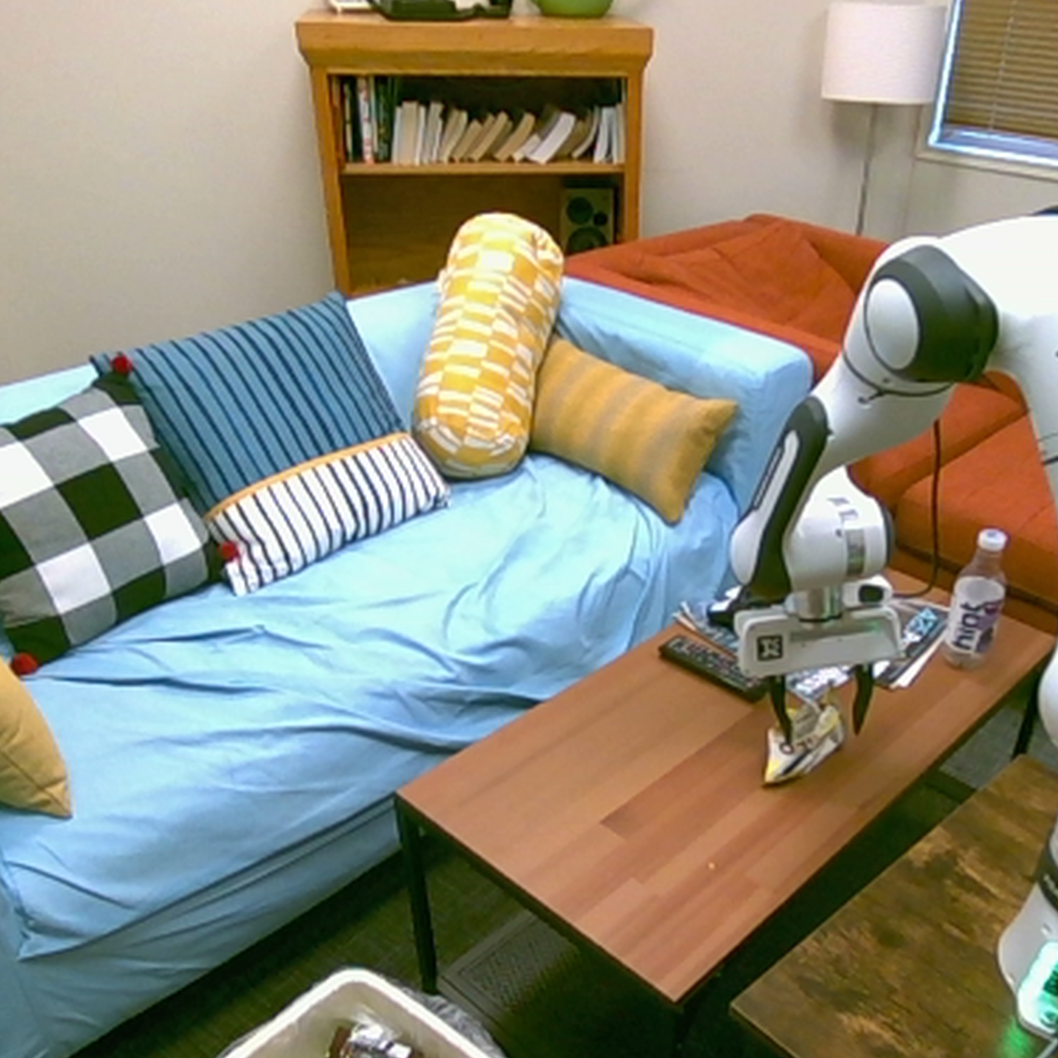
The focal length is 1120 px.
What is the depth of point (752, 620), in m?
1.340
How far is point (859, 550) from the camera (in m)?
1.195
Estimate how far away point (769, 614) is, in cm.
134.6
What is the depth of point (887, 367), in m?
0.989
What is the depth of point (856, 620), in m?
1.343
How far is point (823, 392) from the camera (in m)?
1.064
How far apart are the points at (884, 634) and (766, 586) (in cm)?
23.6
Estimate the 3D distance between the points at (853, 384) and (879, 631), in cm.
40.1
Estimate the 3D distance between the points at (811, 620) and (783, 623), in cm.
3.3
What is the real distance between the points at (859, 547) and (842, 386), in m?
0.209
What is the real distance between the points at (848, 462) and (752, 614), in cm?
31.3
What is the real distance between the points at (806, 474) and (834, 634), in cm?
31.6
